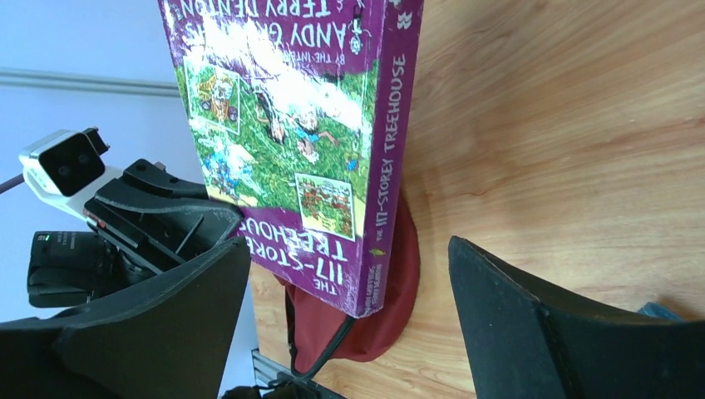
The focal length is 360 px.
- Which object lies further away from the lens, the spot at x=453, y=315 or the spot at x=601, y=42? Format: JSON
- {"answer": "spot at x=453, y=315"}
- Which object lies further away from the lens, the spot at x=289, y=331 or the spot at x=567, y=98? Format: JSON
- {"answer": "spot at x=289, y=331"}
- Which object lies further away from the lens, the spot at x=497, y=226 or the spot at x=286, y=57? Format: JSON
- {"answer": "spot at x=497, y=226"}
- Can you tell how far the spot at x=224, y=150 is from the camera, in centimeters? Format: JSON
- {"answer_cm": 23}
